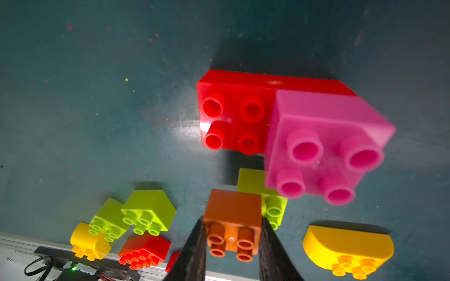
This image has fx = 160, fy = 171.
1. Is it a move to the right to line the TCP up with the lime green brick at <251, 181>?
Yes.
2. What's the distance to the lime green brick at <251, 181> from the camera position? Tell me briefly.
Its depth is about 10.2 centimeters.
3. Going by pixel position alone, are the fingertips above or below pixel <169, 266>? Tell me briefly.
In the photo, the fingertips are above pixel <169, 266>.
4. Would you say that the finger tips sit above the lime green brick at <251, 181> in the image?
No.
